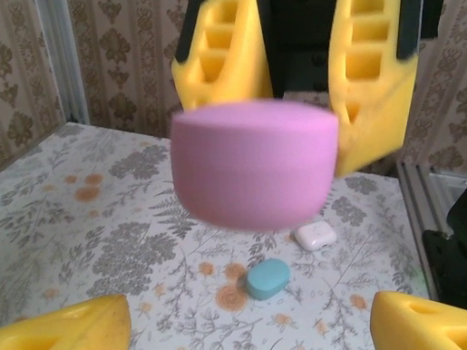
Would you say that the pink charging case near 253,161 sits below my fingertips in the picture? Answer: no
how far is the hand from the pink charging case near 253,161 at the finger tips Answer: 1.8in
